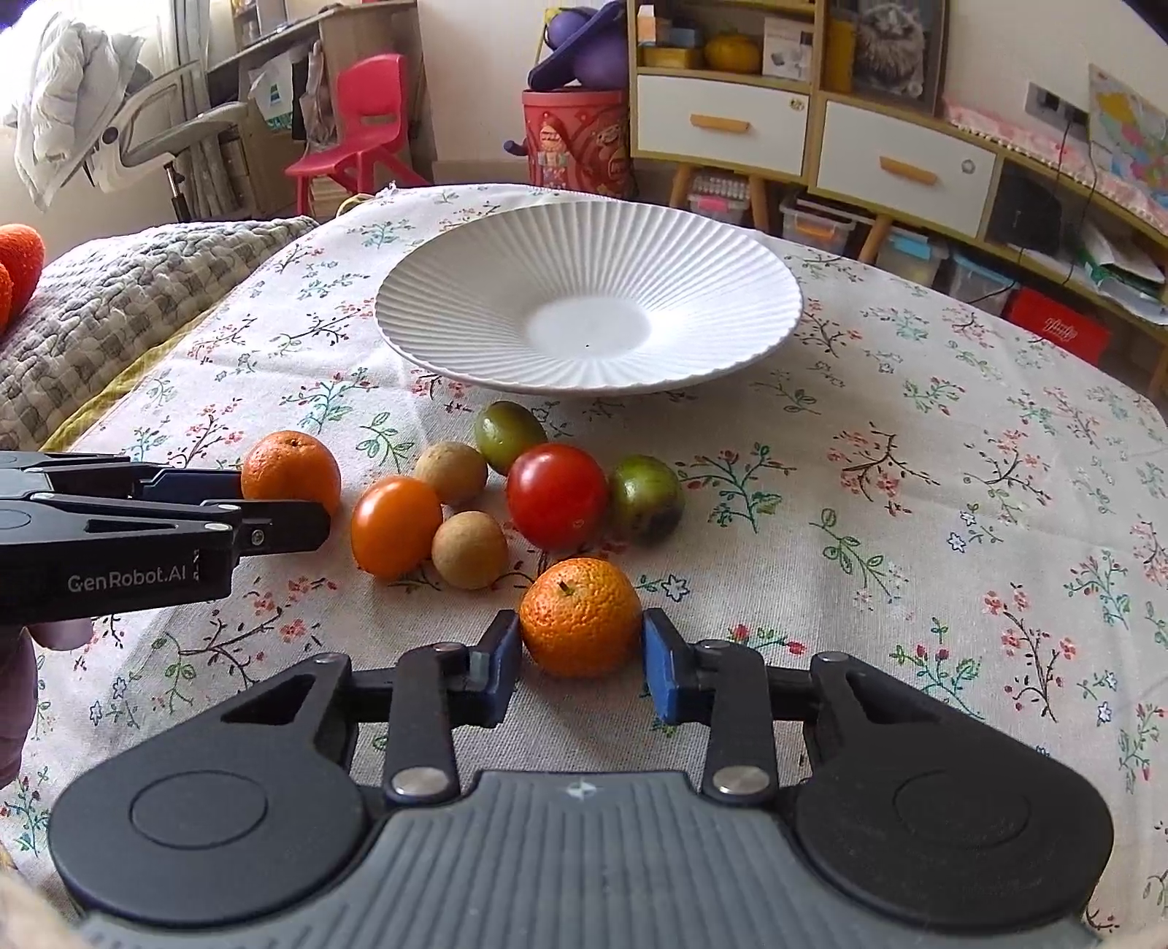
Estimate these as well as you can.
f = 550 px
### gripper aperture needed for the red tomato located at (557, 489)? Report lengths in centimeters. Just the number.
3.4

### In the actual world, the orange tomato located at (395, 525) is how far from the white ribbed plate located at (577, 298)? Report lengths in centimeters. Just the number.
18.4

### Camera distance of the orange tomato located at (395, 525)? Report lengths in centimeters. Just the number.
17.5

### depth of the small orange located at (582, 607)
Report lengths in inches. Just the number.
5.7

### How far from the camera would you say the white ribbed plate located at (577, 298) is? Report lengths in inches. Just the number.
11.7

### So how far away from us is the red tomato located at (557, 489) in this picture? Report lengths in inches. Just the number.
6.9

